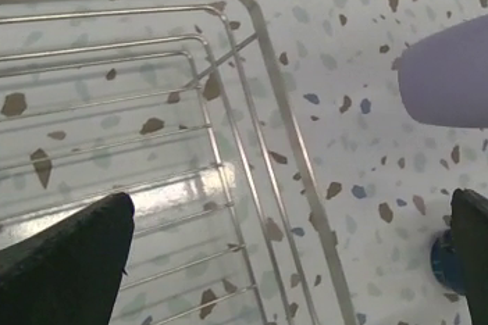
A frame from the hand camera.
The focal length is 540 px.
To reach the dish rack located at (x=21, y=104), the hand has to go left.
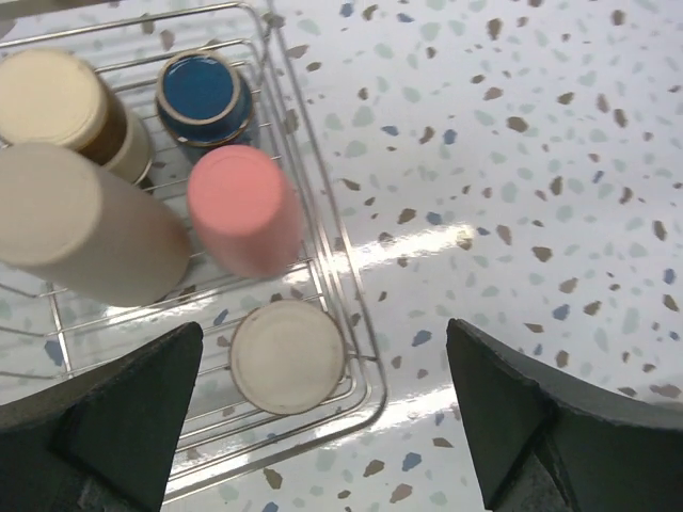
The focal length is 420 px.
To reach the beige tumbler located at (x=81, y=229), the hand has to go left.
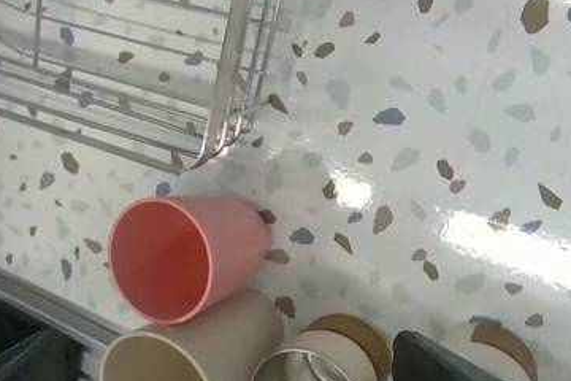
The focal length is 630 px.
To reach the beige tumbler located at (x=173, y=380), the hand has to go left.
